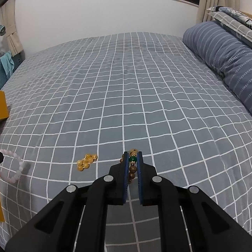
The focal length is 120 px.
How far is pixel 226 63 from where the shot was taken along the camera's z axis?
1.066 feet

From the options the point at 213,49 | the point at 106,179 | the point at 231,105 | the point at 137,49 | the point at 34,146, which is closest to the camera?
the point at 106,179

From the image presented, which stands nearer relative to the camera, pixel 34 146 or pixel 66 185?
pixel 66 185

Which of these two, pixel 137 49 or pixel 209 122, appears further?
pixel 137 49

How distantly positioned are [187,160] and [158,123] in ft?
0.326

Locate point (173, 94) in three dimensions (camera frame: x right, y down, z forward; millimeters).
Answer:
(139, -94, 326)

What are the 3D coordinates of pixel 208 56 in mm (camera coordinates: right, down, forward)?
(428, -374, 444)

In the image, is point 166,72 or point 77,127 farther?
point 166,72

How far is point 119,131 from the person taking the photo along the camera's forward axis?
24.1 centimetres

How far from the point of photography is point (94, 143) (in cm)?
22.5

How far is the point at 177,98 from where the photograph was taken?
30.8 cm

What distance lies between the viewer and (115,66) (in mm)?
462

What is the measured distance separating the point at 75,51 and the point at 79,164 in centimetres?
74.9

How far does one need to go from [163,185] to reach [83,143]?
19.3cm

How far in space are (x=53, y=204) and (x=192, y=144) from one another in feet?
0.766

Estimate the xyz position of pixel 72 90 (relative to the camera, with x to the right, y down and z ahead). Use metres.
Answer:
(-0.181, -0.119, 0.362)

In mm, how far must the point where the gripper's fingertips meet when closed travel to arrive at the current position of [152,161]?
79

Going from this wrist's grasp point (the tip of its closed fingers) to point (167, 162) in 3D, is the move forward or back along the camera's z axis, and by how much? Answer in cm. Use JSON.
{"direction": "forward", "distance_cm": 6.2}

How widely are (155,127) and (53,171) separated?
0.223 m

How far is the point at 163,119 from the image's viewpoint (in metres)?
0.257

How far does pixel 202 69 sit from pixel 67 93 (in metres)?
0.612

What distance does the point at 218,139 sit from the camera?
0.207m

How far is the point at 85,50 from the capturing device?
2.041 feet

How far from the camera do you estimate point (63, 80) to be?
0.418 meters

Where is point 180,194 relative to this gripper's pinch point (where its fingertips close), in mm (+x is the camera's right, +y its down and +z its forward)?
(24, 6, -69)

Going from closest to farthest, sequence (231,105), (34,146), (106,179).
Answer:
(106,179) → (34,146) → (231,105)

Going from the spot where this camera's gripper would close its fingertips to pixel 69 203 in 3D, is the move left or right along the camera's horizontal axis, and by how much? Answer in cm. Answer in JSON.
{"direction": "left", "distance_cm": 4.0}
